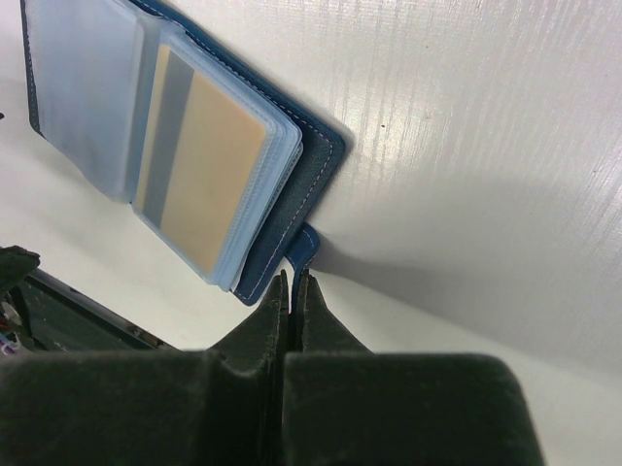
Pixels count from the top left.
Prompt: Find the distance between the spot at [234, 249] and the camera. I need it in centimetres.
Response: around 16.3 cm

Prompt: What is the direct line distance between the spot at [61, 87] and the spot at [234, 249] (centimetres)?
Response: around 11.2 cm

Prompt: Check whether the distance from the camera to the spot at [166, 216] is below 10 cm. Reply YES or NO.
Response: NO

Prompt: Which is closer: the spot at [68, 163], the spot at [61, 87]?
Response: the spot at [61, 87]

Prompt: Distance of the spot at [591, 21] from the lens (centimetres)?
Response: around 8.7 cm

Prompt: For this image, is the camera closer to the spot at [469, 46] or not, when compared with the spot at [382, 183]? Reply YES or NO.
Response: YES

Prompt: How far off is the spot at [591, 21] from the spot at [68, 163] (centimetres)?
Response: around 24.9 cm

